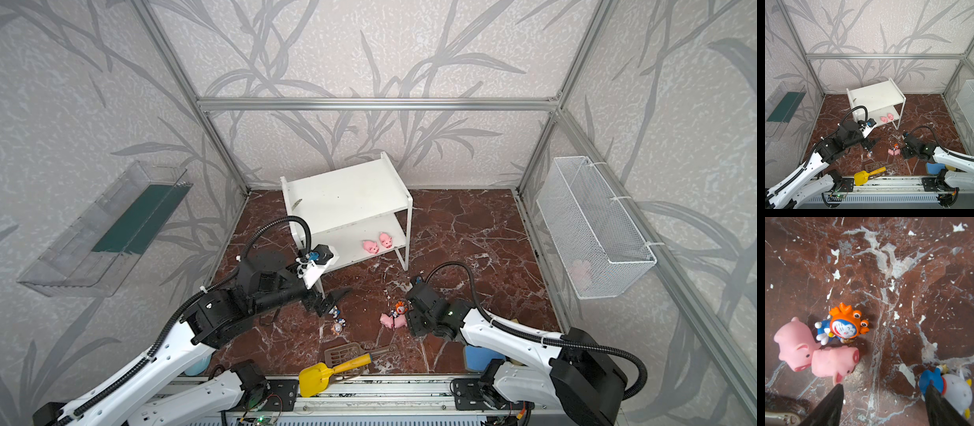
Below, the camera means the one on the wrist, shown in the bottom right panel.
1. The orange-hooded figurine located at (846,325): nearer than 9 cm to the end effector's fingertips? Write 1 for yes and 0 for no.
1
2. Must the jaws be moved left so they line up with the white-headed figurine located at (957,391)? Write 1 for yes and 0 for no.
0
